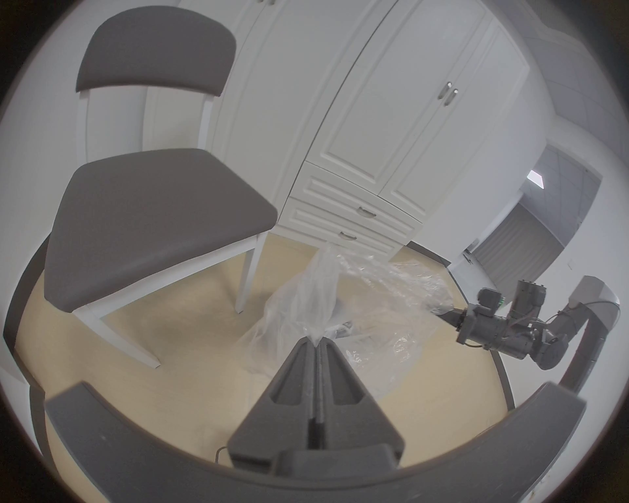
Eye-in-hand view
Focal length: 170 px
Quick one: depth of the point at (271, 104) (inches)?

That's 19.8 inches.

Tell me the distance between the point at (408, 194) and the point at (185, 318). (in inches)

About 43.5 inches apart.

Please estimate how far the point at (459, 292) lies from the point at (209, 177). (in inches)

About 101.4 inches apart.

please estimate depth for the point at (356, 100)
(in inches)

About 19.7 inches.

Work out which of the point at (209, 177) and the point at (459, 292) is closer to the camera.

Pretty sure it's the point at (209, 177).

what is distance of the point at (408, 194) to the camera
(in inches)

About 31.0 inches.

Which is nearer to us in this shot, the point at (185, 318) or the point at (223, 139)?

The point at (185, 318).

